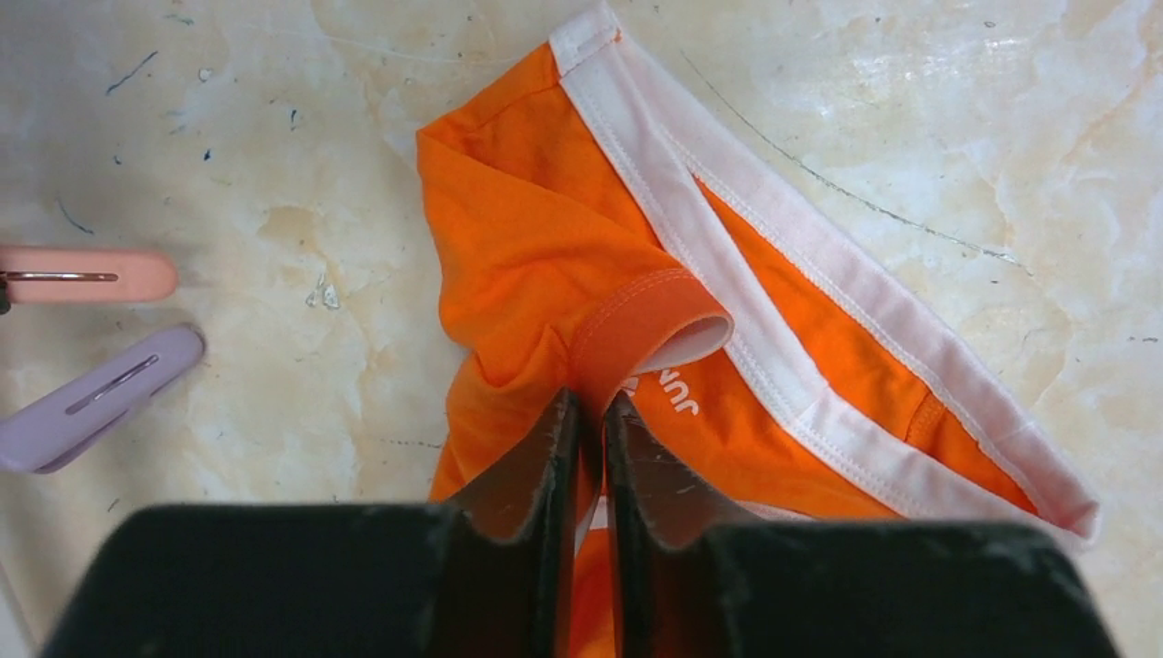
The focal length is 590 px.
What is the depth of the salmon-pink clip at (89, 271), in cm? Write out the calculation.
Actual size ≈ 1.4 cm
Edges: (89, 250), (89, 302)
Size in pixels = 302 − 250 = 52 px
Distance = focal length × actual size ÷ size in pixels = 590 × 1.4 ÷ 52 = 15.9 cm
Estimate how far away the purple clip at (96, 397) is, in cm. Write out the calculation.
Actual size ≈ 1.7 cm
Edges: (85, 376), (113, 426)
Size in pixels = √((113 − 85)² + (426 − 376)²) = 57 px
Distance = focal length × actual size ÷ size in pixels = 590 × 1.7 ÷ 57 = 17.6 cm
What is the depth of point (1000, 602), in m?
0.03
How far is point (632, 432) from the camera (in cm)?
11.3
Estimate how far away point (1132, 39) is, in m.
0.15
